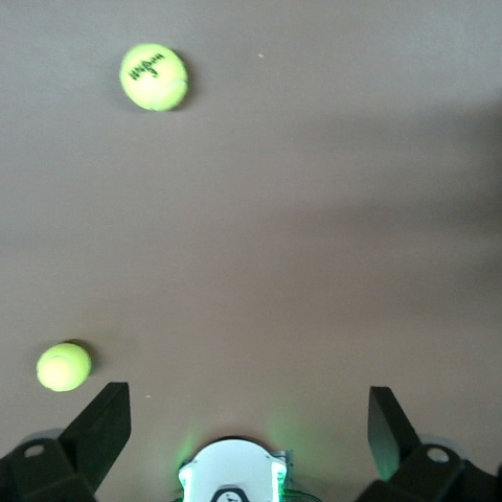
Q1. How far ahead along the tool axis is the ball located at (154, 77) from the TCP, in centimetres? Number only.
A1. 27.8

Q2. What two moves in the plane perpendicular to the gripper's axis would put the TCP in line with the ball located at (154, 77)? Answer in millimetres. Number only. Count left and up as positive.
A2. (117, 224)

